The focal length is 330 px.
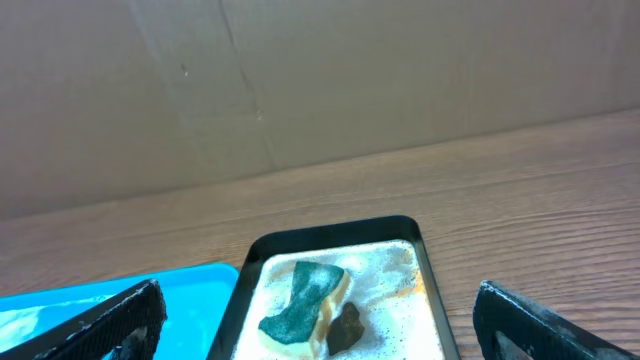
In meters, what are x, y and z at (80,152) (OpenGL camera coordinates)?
(-0.499, 0.055, -0.678)

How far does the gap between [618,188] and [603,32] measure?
275 mm

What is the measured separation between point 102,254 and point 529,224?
609 millimetres

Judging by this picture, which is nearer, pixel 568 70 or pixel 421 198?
pixel 421 198

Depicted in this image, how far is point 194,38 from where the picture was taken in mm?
542

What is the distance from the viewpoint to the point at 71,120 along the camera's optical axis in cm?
64.1

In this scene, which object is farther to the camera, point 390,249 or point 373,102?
point 373,102

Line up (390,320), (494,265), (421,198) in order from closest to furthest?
(390,320), (494,265), (421,198)

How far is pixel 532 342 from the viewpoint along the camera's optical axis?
69 mm

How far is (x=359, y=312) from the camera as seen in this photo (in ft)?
0.945

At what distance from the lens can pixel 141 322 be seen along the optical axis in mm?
84

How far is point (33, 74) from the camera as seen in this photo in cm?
59.9

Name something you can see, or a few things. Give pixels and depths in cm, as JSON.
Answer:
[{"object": "green-topped sponge", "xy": [302, 301], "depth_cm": 28.7}]

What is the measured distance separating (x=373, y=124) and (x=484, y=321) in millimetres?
524

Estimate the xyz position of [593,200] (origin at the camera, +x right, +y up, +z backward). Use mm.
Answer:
(314, -25, -365)

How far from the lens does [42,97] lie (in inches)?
24.47

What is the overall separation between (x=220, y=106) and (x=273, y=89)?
10.6 centimetres

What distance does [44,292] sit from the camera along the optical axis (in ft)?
1.416
